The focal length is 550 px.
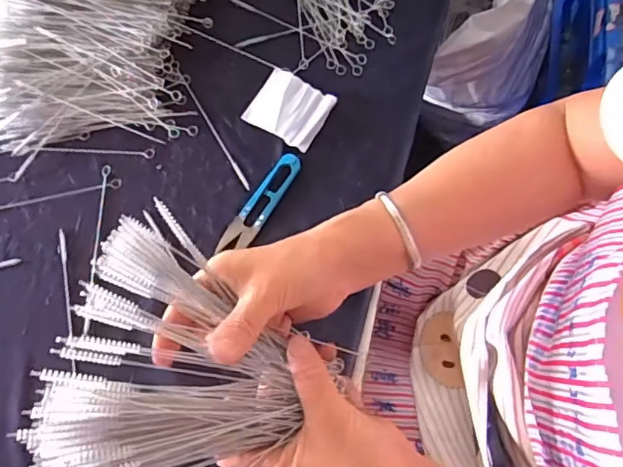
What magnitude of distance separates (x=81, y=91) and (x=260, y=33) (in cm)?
19.3

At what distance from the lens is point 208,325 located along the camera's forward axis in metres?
0.341

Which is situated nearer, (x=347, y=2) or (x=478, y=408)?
(x=478, y=408)

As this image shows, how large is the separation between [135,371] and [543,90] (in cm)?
90.7

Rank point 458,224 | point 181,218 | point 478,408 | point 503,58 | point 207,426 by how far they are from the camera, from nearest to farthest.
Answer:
1. point 207,426
2. point 458,224
3. point 478,408
4. point 181,218
5. point 503,58

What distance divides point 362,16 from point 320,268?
32.9 centimetres

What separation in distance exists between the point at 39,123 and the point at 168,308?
366 mm

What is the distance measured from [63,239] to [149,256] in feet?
0.870

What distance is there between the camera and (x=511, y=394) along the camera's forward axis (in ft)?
1.479

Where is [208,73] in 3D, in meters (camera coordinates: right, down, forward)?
(-0.105, -0.163, 0.562)

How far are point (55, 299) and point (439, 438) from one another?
38.7cm

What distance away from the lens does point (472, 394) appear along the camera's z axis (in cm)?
46.8

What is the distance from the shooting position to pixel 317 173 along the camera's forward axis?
1.746 feet

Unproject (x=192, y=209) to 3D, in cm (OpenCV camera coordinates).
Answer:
(-11.7, -2.3, 54.4)

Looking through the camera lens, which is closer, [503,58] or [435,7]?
[435,7]

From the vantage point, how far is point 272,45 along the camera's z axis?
575 millimetres

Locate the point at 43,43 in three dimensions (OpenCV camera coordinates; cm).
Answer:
(-27.2, -19.4, 56.7)

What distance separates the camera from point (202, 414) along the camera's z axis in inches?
12.74

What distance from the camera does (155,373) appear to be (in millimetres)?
319

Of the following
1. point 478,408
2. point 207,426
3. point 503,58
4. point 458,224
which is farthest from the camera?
point 503,58

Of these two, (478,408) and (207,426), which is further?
(478,408)

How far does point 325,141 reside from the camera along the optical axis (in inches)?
21.33

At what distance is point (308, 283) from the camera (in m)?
0.347
